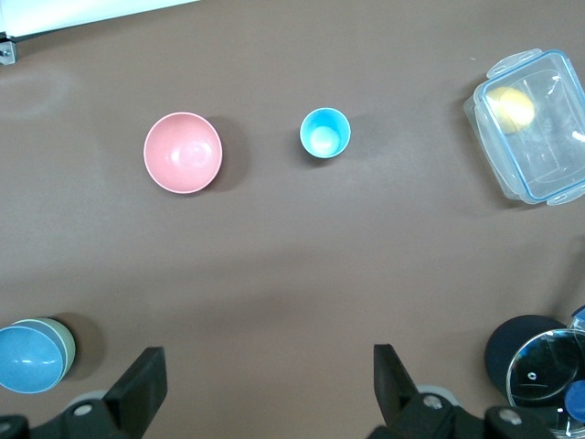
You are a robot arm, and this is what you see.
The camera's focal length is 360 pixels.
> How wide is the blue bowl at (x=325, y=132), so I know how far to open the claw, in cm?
That'd be about 8.1 cm.
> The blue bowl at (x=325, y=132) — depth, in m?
The camera is 0.597 m from the blue bowl at (x=325, y=132).
